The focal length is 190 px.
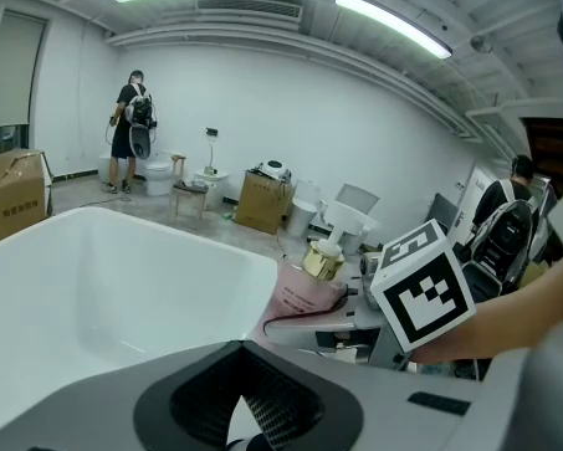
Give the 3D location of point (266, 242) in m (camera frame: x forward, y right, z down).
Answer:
(2.125, -0.166, 0.197)

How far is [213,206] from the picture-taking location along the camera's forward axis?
2.558m

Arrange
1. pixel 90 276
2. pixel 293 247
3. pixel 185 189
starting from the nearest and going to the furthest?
pixel 90 276
pixel 185 189
pixel 293 247

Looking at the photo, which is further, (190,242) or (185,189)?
(185,189)

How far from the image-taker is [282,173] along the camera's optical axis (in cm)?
229.5

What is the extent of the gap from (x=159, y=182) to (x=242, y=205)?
1.283m

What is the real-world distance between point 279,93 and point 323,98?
649mm

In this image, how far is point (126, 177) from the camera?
213.2 cm

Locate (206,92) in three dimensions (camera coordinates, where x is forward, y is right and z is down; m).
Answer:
(2.474, -1.044, -2.110)

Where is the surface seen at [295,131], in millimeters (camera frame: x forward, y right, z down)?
(2728, 239, -1403)

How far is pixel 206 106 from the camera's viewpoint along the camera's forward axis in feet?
8.358

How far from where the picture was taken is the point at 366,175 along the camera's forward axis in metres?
2.951

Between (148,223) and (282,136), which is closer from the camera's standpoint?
(148,223)

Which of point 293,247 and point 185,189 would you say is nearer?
point 185,189

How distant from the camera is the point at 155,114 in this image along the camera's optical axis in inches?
98.80

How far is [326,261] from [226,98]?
318.3cm

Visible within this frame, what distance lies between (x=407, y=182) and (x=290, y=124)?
6.843 ft

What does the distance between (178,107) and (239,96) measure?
1012mm

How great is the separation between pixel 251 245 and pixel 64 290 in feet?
5.438

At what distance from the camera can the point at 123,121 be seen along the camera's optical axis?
1786 millimetres

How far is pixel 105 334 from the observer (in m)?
0.423

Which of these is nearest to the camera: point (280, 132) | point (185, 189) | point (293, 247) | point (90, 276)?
point (90, 276)

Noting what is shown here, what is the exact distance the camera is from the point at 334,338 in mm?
158
